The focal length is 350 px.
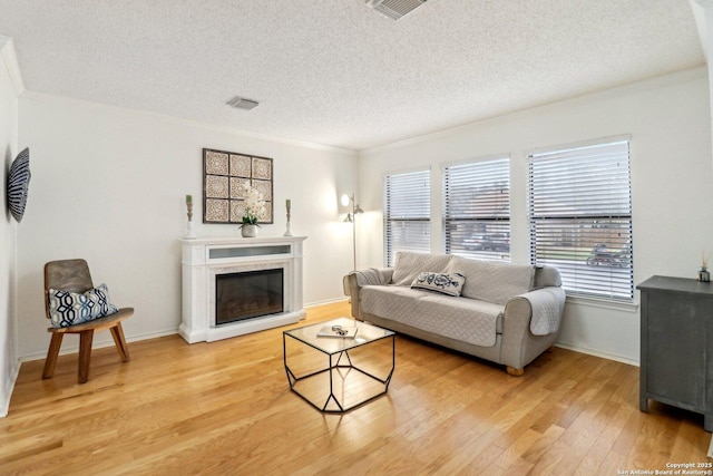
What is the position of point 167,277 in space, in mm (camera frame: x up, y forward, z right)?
(-445, 3969, -2157)

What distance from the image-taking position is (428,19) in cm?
212

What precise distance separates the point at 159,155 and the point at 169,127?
34 cm

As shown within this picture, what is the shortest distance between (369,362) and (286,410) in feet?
3.25

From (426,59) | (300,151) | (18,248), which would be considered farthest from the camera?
(300,151)

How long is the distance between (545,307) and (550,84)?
1956 mm

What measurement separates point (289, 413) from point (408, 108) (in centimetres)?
306

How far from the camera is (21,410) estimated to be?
2346 mm

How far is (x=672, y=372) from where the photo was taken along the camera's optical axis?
2.22 meters

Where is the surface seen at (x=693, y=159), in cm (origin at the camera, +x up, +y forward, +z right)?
(63, 280, 271)

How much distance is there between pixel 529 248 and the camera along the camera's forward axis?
3.78 metres

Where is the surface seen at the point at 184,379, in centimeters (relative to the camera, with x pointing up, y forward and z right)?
(-116, 284, -141)

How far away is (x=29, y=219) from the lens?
3180 mm

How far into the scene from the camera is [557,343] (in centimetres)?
354

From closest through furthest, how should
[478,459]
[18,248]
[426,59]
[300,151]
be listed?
[478,459] → [426,59] → [18,248] → [300,151]

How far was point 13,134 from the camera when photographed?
9.77 feet

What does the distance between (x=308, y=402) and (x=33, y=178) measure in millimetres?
3228

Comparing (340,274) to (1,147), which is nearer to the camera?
(1,147)

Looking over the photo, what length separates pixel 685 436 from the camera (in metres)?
2.03

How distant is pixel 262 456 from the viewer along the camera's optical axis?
6.21 ft

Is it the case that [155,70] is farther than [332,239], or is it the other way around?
[332,239]

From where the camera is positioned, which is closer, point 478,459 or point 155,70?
point 478,459

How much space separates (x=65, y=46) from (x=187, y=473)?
283 centimetres
